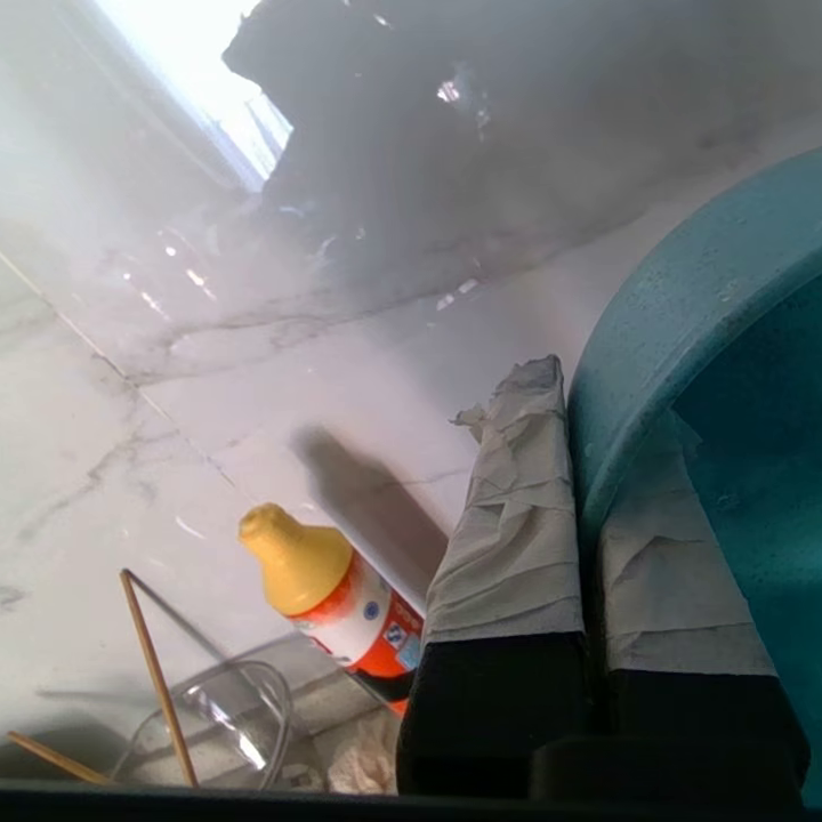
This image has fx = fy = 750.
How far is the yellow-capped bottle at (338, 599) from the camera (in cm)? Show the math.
Real size ≈ 4.9 cm
Edge pixels: (304, 634), (371, 567)
Size in the image = √((371 - 304)² + (634 - 567)²) = 95 px
Distance from the camera = focal length · real size / size in the image = 750 · 4.9 / 95 = 38.7 cm
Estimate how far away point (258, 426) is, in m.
0.43
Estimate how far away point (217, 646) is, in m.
0.54
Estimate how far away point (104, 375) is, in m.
0.40
